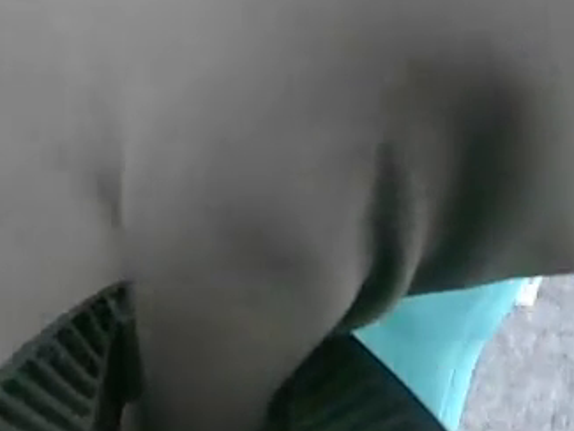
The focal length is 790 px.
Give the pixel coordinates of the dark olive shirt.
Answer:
(256, 64)

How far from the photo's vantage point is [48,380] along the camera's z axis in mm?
103

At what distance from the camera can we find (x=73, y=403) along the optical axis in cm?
10.0

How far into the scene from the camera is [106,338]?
115 millimetres

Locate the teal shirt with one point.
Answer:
(451, 341)

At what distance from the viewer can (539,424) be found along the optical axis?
11.37 inches
